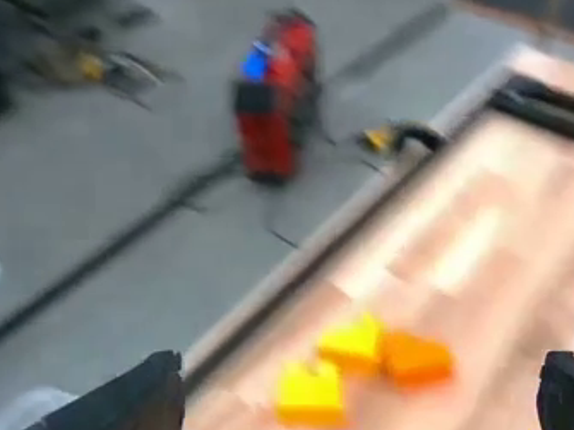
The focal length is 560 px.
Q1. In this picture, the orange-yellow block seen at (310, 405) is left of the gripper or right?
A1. Left.

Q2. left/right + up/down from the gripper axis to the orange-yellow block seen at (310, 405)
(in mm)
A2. Left by 14 millimetres, then down by 237 millimetres.

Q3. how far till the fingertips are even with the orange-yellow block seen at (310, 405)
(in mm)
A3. 359 millimetres.

